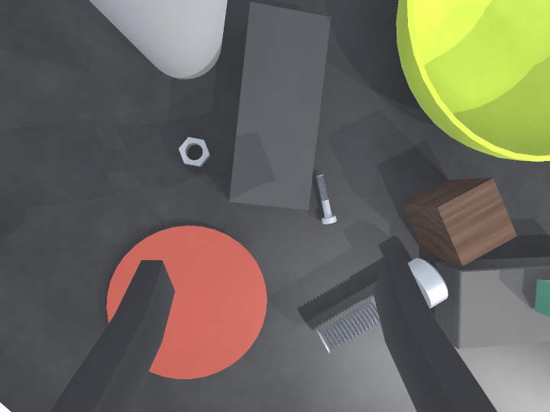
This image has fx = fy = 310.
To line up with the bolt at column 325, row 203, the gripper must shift right.
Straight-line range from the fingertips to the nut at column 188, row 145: 11.1 cm.
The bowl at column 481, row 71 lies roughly 21.1 cm from the fingertips.
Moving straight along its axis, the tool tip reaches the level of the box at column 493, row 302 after 3.7 cm.
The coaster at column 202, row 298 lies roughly 10.2 cm from the fingertips.
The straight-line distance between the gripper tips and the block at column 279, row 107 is 10.4 cm.
